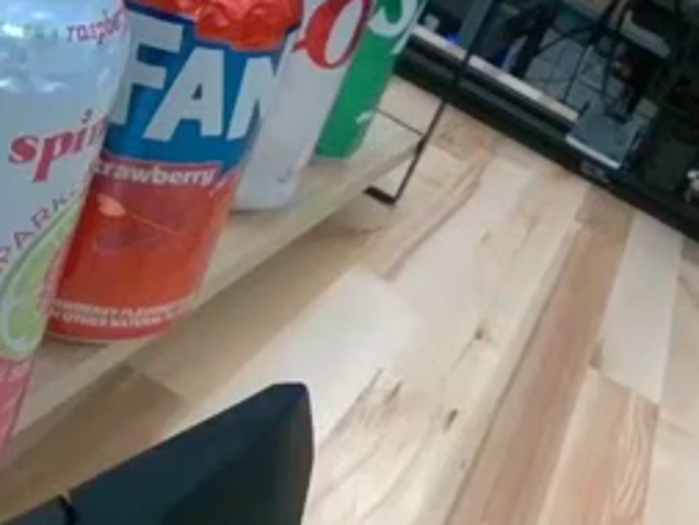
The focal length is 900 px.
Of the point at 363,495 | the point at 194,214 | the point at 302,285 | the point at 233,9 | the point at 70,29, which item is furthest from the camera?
the point at 302,285

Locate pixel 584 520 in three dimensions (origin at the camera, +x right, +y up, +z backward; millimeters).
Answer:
(104, -115, -385)

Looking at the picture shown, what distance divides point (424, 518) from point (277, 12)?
0.20m

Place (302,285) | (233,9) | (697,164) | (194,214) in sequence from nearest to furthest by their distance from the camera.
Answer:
(233,9), (194,214), (302,285), (697,164)

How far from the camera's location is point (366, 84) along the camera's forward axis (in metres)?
0.43

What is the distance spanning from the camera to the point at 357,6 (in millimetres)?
352

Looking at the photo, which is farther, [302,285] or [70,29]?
[302,285]

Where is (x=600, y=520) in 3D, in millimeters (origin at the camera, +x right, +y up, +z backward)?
(113, -116, -388)

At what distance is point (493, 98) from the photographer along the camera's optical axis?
81.2 cm

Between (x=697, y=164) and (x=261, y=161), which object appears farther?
(x=697, y=164)

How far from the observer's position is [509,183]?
2.282 feet

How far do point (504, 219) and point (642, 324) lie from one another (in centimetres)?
12.5

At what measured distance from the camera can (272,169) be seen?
379 mm

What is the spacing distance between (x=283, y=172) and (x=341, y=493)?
133 millimetres

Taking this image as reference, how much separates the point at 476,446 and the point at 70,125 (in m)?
0.27

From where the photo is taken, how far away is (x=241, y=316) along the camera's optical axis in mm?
423

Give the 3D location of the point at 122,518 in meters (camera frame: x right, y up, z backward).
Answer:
(-0.017, -0.020, -0.075)

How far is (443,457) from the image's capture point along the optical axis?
388mm

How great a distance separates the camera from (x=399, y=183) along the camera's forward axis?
612 millimetres

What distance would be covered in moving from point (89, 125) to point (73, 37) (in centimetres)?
2.1

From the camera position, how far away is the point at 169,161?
0.850 feet

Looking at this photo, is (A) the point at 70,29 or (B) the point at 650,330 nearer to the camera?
(A) the point at 70,29

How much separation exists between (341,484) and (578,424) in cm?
14.8
